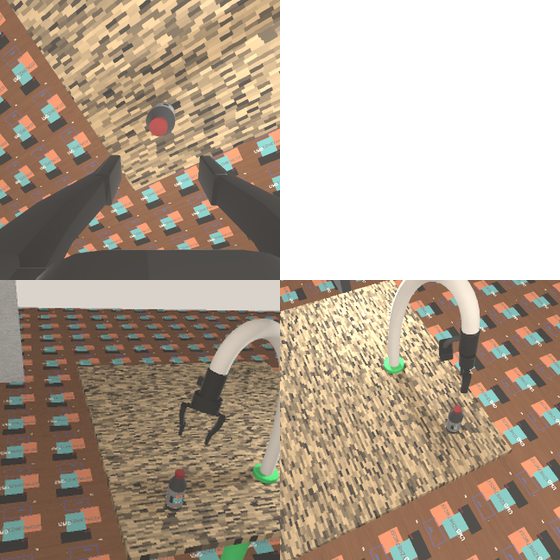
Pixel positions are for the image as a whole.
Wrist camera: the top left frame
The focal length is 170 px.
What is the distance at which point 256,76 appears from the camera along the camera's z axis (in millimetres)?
334

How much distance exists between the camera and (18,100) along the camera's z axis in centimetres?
145.4

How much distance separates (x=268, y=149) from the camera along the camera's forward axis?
45.95 inches

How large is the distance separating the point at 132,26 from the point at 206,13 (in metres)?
0.153

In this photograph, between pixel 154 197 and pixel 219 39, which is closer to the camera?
pixel 219 39

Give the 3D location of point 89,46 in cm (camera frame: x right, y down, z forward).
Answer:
(-11.2, -21.1, 38.7)

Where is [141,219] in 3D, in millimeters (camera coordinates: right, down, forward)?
(25, 772, 1608)

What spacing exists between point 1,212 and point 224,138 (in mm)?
2393

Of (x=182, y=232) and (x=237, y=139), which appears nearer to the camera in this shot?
(x=237, y=139)

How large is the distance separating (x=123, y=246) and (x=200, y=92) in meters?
1.888

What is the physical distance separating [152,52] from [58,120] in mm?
1277

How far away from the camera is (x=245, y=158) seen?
1.222 metres

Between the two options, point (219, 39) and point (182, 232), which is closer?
point (219, 39)

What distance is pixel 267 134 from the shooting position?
44.74 inches

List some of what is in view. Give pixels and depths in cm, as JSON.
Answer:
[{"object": "bottle", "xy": [159, 122], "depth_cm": 26.4}]

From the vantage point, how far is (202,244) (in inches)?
61.65

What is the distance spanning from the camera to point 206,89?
36.3 centimetres

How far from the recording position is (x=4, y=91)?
4.769 feet
